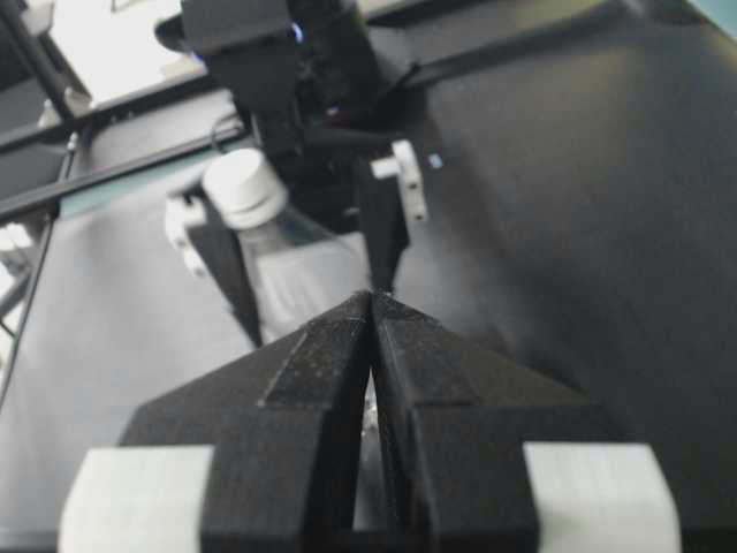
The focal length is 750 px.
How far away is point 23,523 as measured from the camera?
1.605 ft

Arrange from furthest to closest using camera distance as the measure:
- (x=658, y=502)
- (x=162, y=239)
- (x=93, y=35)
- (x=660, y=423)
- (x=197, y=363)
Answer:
(x=93, y=35), (x=162, y=239), (x=197, y=363), (x=660, y=423), (x=658, y=502)

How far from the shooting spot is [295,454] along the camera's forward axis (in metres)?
0.080

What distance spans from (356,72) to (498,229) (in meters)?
0.223

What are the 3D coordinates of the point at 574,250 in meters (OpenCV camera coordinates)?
(0.148, -0.025, 0.525)

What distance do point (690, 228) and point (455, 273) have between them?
0.160 meters

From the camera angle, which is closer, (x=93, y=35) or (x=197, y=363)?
(x=197, y=363)

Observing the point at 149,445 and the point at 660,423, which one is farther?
the point at 660,423

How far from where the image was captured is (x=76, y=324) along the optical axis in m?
0.623

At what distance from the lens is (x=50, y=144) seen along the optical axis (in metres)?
0.848

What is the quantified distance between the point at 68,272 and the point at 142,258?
0.251ft

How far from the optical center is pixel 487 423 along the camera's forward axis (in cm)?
8.4

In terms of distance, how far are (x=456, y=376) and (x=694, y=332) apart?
395 millimetres

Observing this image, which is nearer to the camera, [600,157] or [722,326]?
[722,326]

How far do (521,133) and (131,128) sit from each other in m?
0.434

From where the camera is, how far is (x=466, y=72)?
2.378 ft

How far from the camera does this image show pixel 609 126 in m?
0.600

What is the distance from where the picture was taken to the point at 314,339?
118 millimetres

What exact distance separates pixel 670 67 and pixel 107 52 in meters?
0.811

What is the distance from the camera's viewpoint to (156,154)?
0.756m

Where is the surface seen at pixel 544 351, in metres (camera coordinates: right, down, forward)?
(0.114, 0.041, 0.473)

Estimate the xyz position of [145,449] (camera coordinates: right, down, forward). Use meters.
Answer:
(-0.023, 0.017, 0.079)

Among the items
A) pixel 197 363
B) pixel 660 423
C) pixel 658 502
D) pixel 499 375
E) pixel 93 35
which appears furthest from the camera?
pixel 93 35
